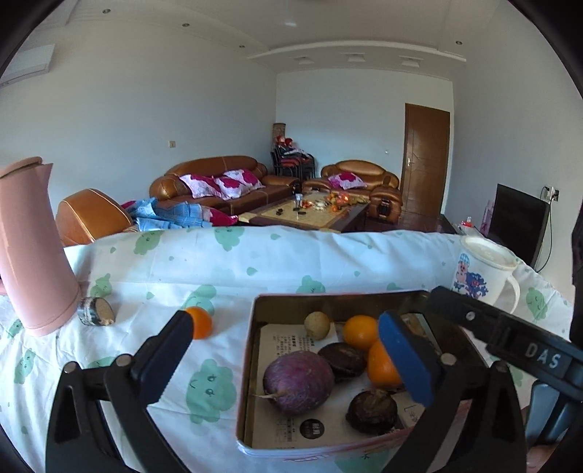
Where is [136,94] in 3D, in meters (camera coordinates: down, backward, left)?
(-1.781, -1.657, 1.705)

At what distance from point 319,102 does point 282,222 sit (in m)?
3.579

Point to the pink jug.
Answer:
[33,247]

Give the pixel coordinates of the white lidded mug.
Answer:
[485, 273]

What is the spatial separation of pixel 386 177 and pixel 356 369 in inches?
151.18

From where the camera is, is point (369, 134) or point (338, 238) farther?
point (369, 134)

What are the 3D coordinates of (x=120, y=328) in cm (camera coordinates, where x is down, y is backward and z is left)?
(9.7, -20.5, 20.1)

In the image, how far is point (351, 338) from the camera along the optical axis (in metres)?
0.196

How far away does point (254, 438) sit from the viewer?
0.393 feet

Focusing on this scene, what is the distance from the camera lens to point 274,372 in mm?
136

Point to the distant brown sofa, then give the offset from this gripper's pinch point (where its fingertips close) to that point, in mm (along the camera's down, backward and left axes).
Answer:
[219, 178], offset (-887, -2408, 799)

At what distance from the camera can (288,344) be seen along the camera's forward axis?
0.700 feet

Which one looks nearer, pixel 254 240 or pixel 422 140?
pixel 254 240

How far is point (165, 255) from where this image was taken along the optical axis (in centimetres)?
29.5

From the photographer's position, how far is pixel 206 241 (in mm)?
309

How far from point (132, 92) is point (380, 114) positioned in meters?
3.994

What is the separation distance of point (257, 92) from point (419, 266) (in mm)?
4434

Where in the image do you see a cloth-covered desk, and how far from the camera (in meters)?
(255, 262), 0.301 meters

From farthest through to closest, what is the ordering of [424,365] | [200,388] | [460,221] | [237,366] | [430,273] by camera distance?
[460,221]
[430,273]
[237,366]
[200,388]
[424,365]

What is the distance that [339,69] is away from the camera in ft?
10.663

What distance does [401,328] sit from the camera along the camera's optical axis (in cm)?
8.7
